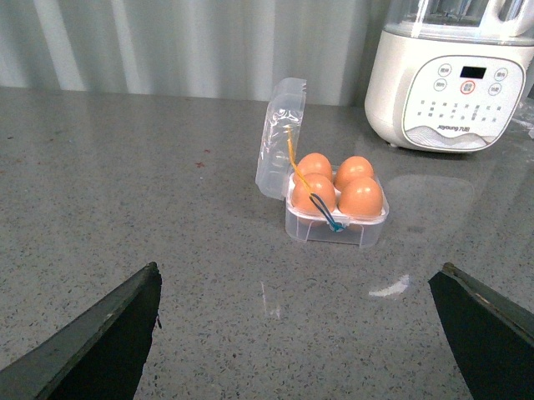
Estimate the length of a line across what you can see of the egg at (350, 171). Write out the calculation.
True size ≈ 3.9 cm
Edge pixels: (335, 178), (370, 163)
Size in the image = sqrt((370 - 335)^2 + (178 - 163)^2) = 38 px
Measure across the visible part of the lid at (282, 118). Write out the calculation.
True size ≈ 11.9 cm
Edge pixels: (268, 196), (291, 77)
Size in the image = sqrt((291 - 268)^2 + (196 - 77)^2) = 121 px
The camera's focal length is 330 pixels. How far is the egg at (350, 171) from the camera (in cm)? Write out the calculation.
Distance from the camera = focal length * true size / size in the image = 330 * 3.9 / 38 = 33.9 cm
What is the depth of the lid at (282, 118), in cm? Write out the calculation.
Distance from the camera = focal length * true size / size in the image = 330 * 11.9 / 121 = 32.5 cm
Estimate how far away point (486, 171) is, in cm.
49.4
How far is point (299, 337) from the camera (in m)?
0.239
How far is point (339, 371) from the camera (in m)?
0.220
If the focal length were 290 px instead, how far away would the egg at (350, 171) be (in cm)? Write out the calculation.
Distance from the camera = focal length * true size / size in the image = 290 * 3.9 / 38 = 29.8 cm
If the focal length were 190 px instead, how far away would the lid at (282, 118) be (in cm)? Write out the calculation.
Distance from the camera = focal length * true size / size in the image = 190 * 11.9 / 121 = 18.7 cm
